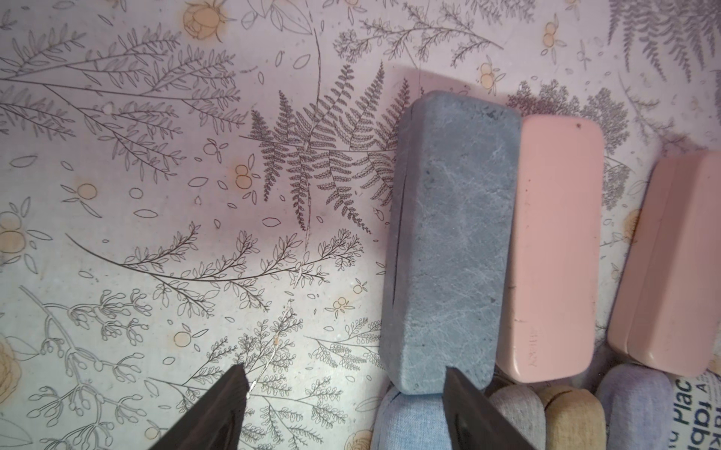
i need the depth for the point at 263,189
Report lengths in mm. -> Approximately 152 mm.
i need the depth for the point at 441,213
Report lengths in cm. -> Approximately 14.0 cm.
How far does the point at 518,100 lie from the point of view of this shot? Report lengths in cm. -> Approximately 18.4 cm.
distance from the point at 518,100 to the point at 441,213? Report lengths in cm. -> Approximately 11.7 cm.
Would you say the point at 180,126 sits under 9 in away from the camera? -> Yes.
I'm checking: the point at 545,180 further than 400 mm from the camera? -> No.
